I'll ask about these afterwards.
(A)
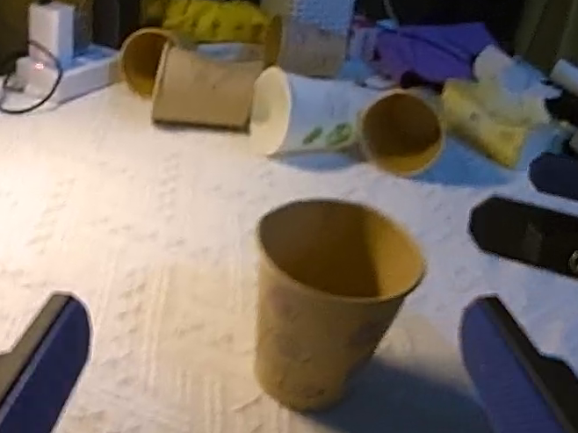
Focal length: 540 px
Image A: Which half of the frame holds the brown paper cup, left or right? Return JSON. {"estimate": "left"}
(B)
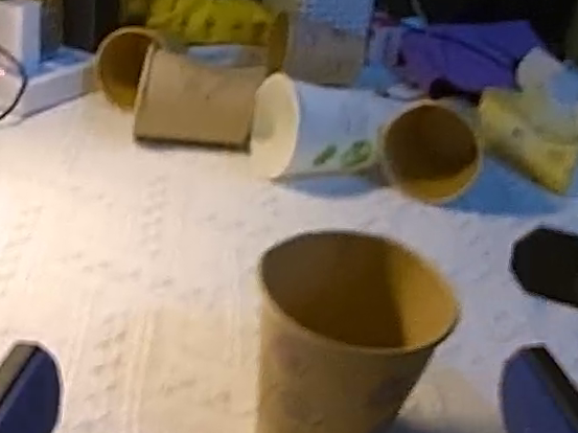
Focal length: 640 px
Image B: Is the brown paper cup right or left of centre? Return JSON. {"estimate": "left"}
